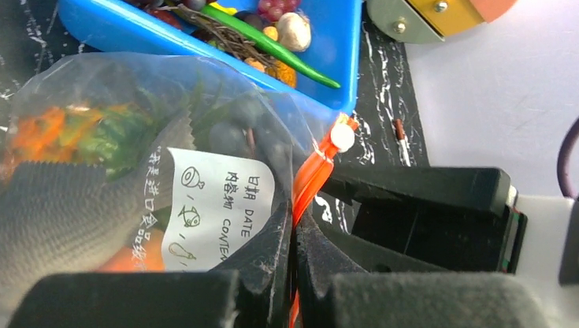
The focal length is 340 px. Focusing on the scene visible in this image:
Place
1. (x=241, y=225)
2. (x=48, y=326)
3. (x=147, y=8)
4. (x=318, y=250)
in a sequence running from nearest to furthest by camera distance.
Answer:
(x=48, y=326) < (x=318, y=250) < (x=241, y=225) < (x=147, y=8)

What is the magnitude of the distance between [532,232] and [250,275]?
0.474 feet

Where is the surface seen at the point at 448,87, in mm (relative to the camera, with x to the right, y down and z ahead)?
(355, -170, 748)

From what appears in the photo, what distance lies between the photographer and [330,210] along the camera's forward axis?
1.755 ft

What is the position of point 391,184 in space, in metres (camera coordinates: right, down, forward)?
(0.053, 0.011, 0.175)

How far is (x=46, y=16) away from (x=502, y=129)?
0.771 meters

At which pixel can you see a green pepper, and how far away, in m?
(277, 48), 0.364 m

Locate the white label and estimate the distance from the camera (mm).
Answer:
(214, 210), 156 mm

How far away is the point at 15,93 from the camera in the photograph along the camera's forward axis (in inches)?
11.23

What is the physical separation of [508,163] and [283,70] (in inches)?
22.17

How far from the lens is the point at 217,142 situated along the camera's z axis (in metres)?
0.168

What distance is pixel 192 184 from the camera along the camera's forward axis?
15.9cm

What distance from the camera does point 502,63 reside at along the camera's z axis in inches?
26.29

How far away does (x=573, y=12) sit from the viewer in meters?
0.577

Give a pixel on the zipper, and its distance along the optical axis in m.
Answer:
[310,180], 0.132 m

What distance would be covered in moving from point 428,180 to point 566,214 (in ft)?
0.192

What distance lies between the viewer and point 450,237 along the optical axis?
0.167 metres

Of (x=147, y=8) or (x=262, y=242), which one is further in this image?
(x=147, y=8)

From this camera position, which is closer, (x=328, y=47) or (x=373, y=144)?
(x=328, y=47)

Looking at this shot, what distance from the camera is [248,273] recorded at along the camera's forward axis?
75 mm
